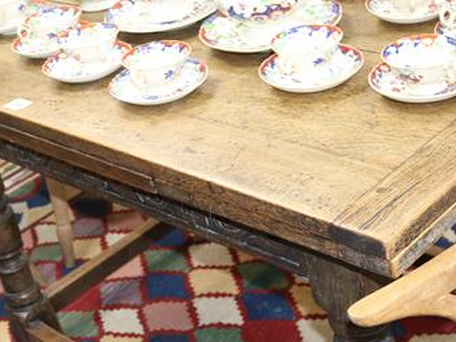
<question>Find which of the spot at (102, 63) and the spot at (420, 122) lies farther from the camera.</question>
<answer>the spot at (102, 63)</answer>
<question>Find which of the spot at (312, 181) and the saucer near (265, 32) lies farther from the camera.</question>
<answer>the saucer near (265, 32)</answer>
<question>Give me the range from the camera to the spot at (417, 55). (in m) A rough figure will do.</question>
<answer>1.9 m</answer>
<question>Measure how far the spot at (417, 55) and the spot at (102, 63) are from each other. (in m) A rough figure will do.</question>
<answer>0.5 m</answer>
